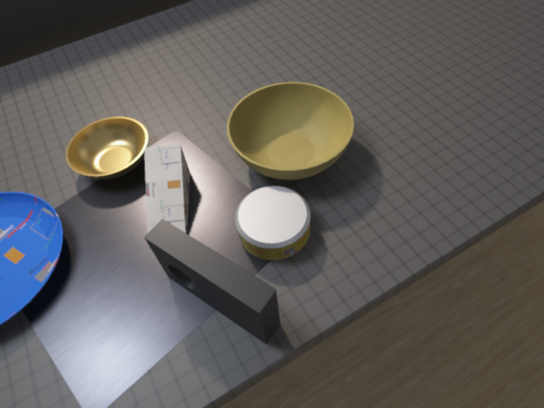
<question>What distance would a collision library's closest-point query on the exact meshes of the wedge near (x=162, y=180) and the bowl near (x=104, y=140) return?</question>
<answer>approx. 1.4cm</answer>
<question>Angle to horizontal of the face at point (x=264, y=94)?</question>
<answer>approx. 78 deg</answer>
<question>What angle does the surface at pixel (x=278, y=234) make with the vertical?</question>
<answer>approx. 90 deg</answer>
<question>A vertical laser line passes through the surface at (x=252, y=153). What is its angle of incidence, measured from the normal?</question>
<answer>approx. 38 deg</answer>
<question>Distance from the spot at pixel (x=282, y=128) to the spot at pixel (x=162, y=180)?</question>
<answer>approx. 18.6cm</answer>
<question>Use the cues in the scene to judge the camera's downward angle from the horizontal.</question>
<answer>approx. 54 deg</answer>
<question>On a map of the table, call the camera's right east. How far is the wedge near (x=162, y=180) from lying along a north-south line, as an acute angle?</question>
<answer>approx. 0 deg</answer>
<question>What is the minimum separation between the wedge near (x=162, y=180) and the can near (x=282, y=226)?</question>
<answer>approx. 6.3cm</answer>
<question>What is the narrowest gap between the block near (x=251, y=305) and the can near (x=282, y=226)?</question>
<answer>approx. 4.8cm</answer>
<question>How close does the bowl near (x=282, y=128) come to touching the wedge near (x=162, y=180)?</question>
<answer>approx. 5.9cm</answer>
